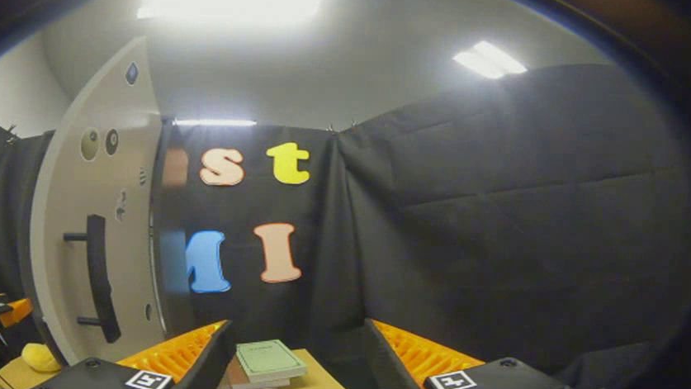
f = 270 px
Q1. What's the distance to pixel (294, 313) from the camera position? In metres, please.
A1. 1.008 metres

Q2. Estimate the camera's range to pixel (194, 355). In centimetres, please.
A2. 8.6 centimetres

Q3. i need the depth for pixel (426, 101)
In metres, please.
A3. 0.876 metres

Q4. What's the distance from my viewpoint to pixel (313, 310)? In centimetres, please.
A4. 105.8 centimetres

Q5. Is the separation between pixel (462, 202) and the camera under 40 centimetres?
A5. No

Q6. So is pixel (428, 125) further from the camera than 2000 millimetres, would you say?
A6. No

